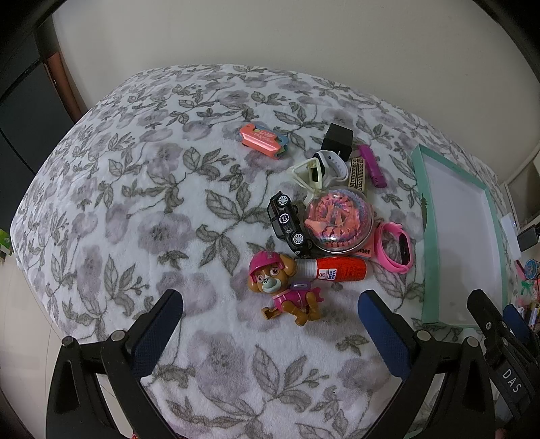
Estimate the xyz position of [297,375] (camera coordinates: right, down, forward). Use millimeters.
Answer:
(27, 137, 163)

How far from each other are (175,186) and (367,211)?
23.0 cm

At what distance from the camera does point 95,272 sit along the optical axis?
0.192 meters

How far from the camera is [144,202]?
0.235m

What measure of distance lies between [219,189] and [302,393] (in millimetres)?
246

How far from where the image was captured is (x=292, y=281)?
7.26 inches

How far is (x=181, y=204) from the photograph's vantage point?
23.5cm

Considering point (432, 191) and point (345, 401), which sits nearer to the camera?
point (345, 401)

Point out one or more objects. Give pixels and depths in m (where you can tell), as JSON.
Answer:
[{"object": "pink wristband", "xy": [394, 247], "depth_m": 0.220}, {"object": "black toy car", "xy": [289, 225], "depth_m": 0.197}, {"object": "black cube", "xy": [338, 137], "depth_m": 0.255}, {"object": "cream triangular clip", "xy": [309, 176]}, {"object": "purple lighter", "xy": [371, 161], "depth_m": 0.266}, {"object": "red bottle", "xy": [338, 269], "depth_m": 0.187}]

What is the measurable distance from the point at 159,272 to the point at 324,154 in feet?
0.819

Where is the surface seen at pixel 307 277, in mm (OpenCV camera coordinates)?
(36, 43, 192)

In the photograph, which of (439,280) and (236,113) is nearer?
(439,280)

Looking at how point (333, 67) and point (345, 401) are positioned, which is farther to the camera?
point (333, 67)

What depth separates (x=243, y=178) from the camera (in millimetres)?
254

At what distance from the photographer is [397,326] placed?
2.74 inches

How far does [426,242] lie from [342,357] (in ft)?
0.593

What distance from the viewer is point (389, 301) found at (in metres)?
0.194

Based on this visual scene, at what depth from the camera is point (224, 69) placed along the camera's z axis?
0.406 metres
